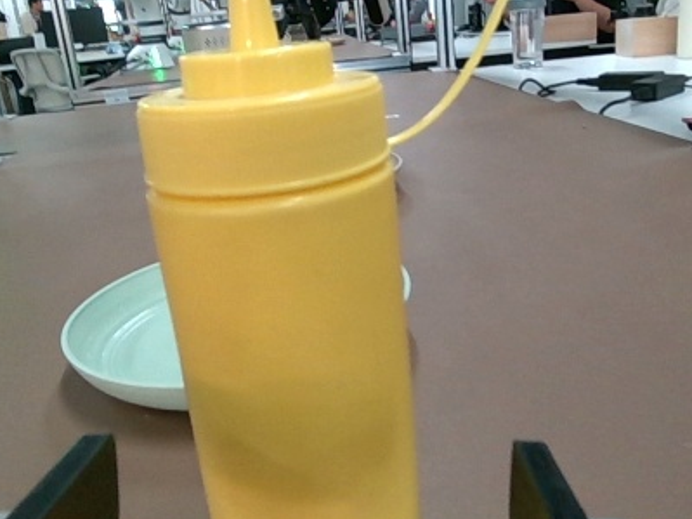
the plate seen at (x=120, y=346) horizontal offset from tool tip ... Left 5 inches.
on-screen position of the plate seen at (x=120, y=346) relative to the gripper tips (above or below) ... Above.
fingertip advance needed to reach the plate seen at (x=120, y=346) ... 8 inches.
